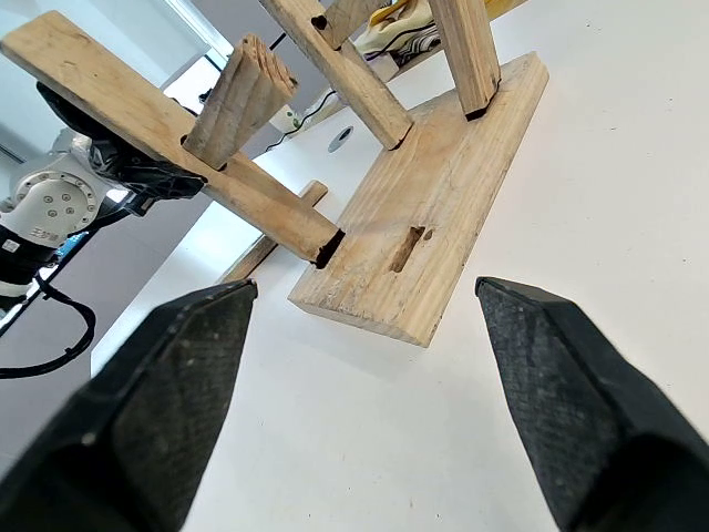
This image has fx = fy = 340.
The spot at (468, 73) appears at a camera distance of 22.0 cm.
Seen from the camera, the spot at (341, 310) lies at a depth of 21.5 cm.
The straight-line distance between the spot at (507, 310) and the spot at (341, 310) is 14.3 cm.
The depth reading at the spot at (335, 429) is 19.1 cm.
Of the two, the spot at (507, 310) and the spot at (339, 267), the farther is the spot at (339, 267).
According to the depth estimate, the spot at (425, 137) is 27.3 cm from the camera.
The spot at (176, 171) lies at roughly 22.7 cm from the camera.
